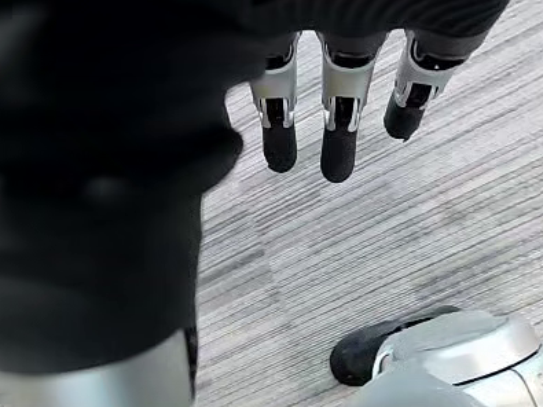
### What's the 3D distance the surface at (362, 354) to the surface at (334, 131) (cm)?
Roughly 41.4 centimeters.

### Tell me the distance between the surface at (234, 234) and the surface at (396, 11). Give it in cm.
~57.1 centimeters

### Camera distance of the surface at (380, 158) (cm)?
Around 56.6 centimeters.

### At what distance from the camera does the surface at (362, 354) appear (cm)?
Roughly 51.6 centimeters from the viewpoint.

### So how far away from us is the surface at (396, 11) in this picture (cm)?
It's about 7.1 centimeters away.

### Range to the surface at (466, 259) (cm)?
50.5 centimeters, roughly.

### How far off is the surface at (483, 88) from whoever took this picture (cm)?
That's 52.7 centimeters.

